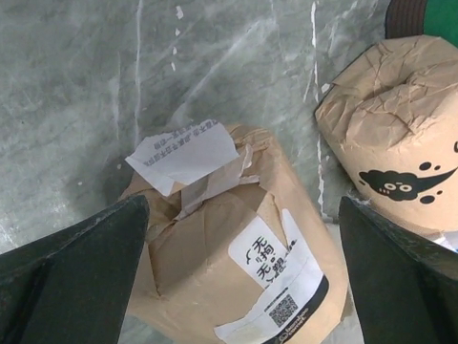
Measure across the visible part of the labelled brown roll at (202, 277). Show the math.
Real size ≈ 10.1 cm
Opposite edges: (136, 315), (317, 212)
Apparent size = √((317 − 136)² + (315 − 212)²) = 208 px
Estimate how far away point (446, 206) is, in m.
0.268
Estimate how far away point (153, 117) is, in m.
0.223
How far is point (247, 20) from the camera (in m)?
0.239
